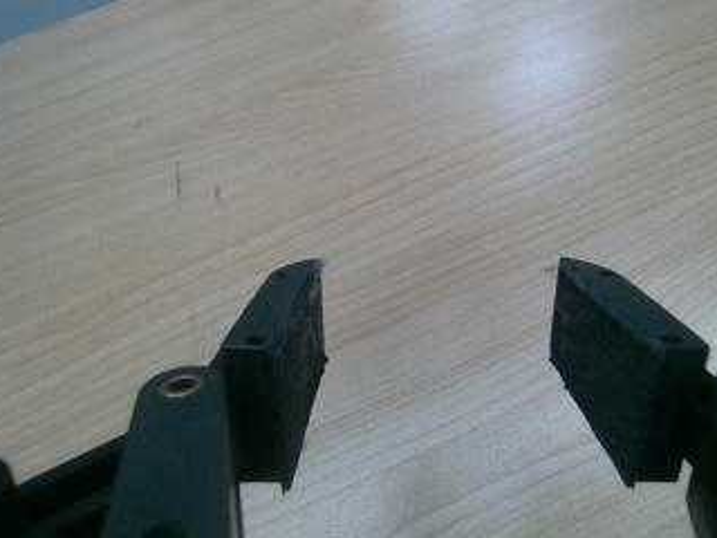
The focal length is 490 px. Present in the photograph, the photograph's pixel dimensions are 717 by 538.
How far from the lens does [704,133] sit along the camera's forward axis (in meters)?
0.208

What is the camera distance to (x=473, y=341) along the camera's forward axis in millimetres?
179

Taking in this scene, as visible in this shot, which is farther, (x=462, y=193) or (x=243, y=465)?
(x=462, y=193)

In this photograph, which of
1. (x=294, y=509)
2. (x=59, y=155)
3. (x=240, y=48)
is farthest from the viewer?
(x=240, y=48)

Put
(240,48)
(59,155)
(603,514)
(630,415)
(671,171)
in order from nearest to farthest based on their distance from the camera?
(630,415) → (603,514) → (671,171) → (59,155) → (240,48)

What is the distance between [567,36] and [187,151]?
22.9 centimetres

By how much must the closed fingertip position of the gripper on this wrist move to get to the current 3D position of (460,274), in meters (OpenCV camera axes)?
(0.025, -0.005, 0.084)

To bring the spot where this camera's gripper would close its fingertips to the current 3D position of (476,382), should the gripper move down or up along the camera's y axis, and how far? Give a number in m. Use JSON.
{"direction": "down", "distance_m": 0.033}

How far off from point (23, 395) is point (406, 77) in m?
0.247

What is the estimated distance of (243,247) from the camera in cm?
23.4

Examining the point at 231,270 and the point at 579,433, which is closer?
the point at 579,433

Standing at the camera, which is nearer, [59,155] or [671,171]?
[671,171]

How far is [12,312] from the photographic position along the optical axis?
0.245 metres

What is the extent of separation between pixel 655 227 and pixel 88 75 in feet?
1.278

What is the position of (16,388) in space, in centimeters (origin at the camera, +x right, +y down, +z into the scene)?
(-14.7, 5.2, 21.7)

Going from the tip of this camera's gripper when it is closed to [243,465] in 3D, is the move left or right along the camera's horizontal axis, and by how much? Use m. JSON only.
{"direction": "left", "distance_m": 0.035}

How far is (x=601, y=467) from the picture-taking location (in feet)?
0.474

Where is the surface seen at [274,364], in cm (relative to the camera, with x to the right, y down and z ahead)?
(-1.2, 1.4, 7.3)

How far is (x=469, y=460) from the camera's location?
155 mm

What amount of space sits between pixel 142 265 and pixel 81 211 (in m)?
0.067

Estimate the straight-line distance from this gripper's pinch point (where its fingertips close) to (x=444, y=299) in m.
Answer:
0.081

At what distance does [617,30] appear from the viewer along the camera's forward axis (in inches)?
10.37

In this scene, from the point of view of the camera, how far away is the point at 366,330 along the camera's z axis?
0.192 metres

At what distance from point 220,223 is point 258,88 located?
4.36 inches

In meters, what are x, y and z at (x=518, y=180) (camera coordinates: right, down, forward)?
(0.073, -0.040, 0.218)

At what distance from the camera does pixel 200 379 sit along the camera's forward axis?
0.071 meters

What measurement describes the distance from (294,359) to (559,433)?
0.110 metres
